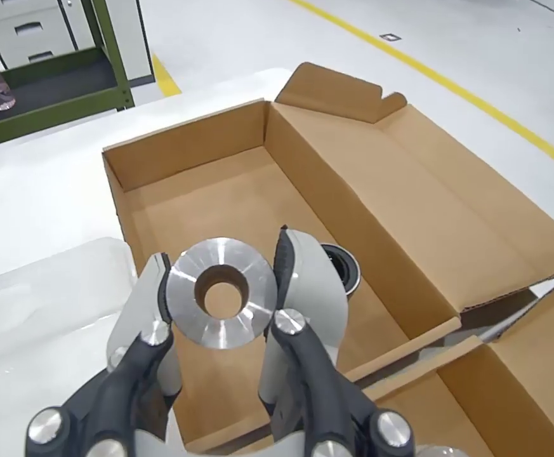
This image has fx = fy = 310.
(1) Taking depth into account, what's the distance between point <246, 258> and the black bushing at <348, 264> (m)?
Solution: 0.154
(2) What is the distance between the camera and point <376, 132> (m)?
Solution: 0.482
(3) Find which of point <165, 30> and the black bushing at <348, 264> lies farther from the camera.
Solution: point <165, 30>
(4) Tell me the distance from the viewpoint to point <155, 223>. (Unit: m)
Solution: 0.352
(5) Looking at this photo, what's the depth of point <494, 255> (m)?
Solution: 0.337
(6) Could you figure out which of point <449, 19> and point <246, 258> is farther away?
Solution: point <449, 19>
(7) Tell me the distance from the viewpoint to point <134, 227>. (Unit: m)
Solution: 0.333
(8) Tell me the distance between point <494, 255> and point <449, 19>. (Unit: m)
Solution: 3.104
